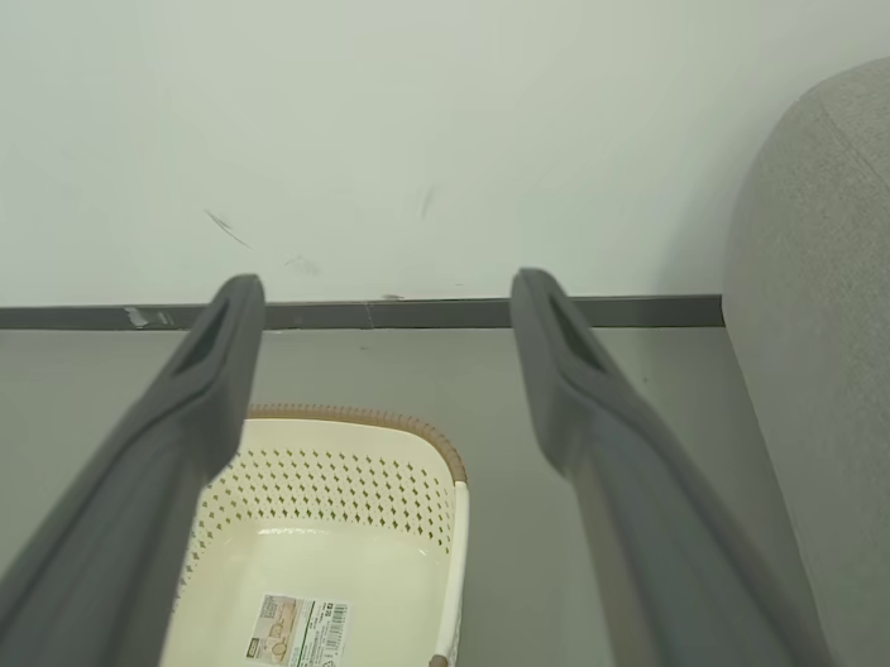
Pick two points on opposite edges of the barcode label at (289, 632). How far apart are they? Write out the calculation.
Actual span ≈ 7.9 cm
Edges: (254, 628), (343, 639)
Apparent span = √((343 - 254)² + (639 - 628)²) = 90 px
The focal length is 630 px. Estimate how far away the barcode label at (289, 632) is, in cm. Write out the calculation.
Depth = focal length · actual span / apparent span = 630 · 7.9 / 90 = 55.3 cm
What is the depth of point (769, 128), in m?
0.53
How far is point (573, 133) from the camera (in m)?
0.57
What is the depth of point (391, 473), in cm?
52.3
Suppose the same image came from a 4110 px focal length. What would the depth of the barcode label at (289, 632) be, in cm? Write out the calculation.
Depth = focal length · actual span / apparent span = 4110 · 7.9 / 90 = 360.8 cm
